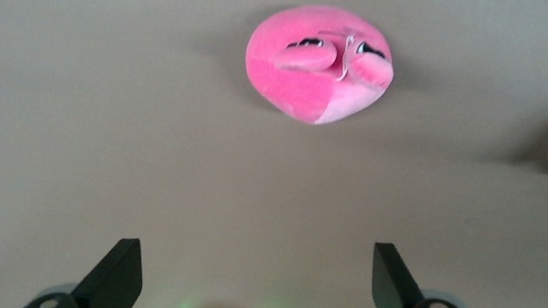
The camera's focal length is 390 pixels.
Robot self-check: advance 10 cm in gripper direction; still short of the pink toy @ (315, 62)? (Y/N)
Y
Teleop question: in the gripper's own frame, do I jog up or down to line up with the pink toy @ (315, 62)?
up
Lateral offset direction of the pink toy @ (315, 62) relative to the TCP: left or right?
right
